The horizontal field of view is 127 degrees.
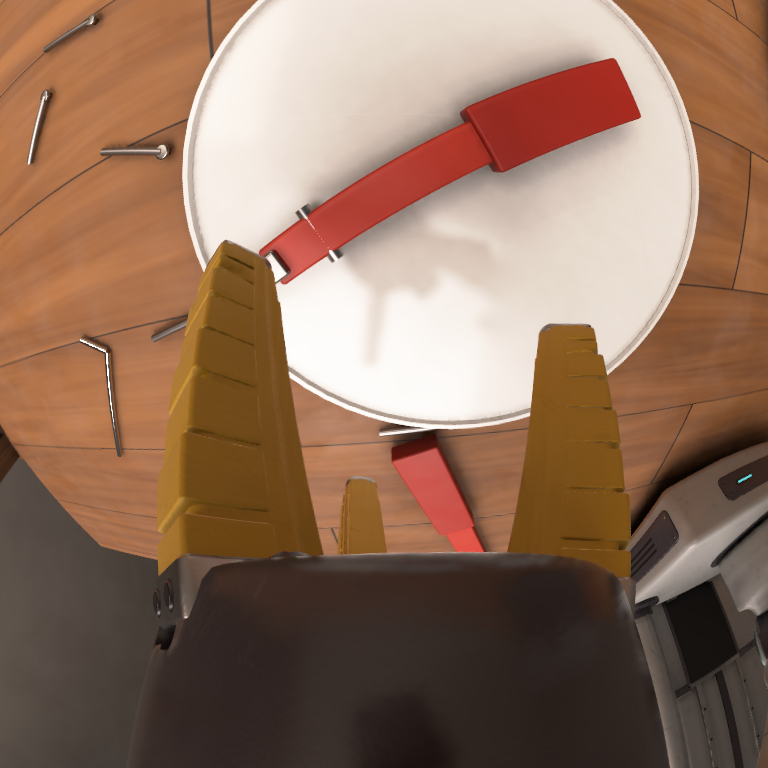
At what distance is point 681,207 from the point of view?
13.7 cm

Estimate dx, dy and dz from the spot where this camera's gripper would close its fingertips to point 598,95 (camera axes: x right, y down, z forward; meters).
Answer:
(0.096, -0.130, -0.039)

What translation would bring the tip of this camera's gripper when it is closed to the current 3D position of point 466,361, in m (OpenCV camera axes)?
(0.047, -0.011, 0.067)

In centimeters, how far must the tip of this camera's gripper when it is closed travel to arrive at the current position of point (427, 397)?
8.7

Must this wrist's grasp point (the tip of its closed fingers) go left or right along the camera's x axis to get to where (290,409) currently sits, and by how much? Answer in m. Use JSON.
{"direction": "left", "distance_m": 0.023}

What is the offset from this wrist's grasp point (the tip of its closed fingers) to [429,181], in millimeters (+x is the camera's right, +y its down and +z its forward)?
(17, -85, -4)

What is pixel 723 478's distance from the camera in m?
0.240

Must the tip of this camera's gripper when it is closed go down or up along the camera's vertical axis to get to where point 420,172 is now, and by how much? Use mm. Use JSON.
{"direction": "up", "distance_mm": 89}

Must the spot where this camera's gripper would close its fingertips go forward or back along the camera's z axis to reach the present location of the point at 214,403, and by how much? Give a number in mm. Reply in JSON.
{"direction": "back", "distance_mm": 81}

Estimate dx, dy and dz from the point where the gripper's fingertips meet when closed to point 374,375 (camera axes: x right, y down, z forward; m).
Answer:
(-0.009, -0.002, 0.073)

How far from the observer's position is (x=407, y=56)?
0.108 m

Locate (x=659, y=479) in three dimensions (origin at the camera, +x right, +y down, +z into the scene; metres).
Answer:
(0.327, 0.113, 0.308)

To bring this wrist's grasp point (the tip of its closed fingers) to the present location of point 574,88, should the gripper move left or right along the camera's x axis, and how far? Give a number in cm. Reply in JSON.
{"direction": "right", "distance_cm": 8.2}

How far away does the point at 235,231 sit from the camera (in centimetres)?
15.7

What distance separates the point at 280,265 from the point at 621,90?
0.190 meters

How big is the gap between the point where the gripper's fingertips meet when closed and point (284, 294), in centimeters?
8.5

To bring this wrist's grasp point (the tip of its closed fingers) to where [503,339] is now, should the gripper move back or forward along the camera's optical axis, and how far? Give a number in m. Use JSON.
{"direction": "forward", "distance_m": 0.059}

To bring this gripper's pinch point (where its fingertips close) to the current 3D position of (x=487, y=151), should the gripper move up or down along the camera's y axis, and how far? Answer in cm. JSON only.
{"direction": "up", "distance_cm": 9.9}

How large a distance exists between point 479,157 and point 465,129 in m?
0.014
